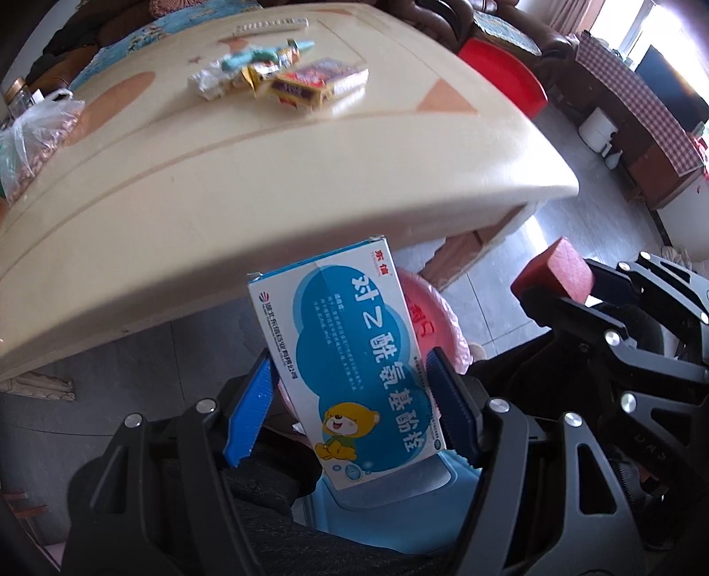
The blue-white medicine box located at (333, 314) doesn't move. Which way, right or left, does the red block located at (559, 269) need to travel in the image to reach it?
Left
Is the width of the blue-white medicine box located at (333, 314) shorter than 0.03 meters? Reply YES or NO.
NO
